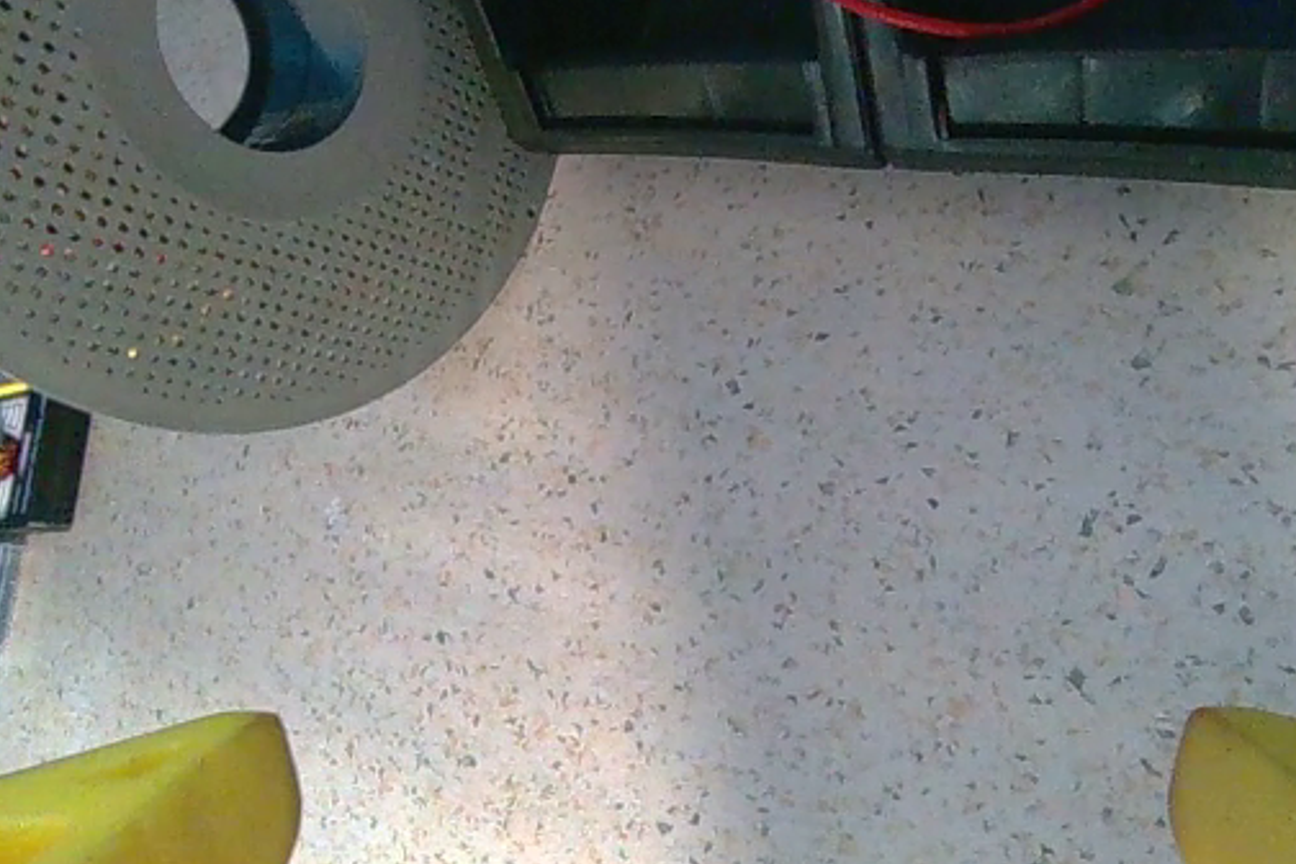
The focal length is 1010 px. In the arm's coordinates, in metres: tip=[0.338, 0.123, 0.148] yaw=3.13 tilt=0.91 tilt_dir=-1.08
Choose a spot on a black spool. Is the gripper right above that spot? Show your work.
Black spool: pixel (173, 96)
Where the gripper would land: (1088, 731)
Error right in the image ≈ -0.159 m
Error up in the image ≈ 0.138 m
Image right, in the arm's axes = (cos(yaw), sin(yaw)) = (cos(3.13), sin(3.13)) = (-1.000, 0.012)
Image up, in the arm's axes = (-sin(yaw), cos(yaw)) = (-0.012, -1.000)
Move = error right × image right + error up × image up = -0.159 × (-1.000, 0.012) + 0.138 × (-0.012, -1.000) = (0.157, -0.140) m
Target = tip + move = (0.338, 0.123) + (0.157, -0.140) = (0.495, -0.017) m
Length of the move = √(0.157² + (-0.140)²) = 0.210 m
Lined up (within 0.02 m)? 0.210 ≥ 0.02, so no
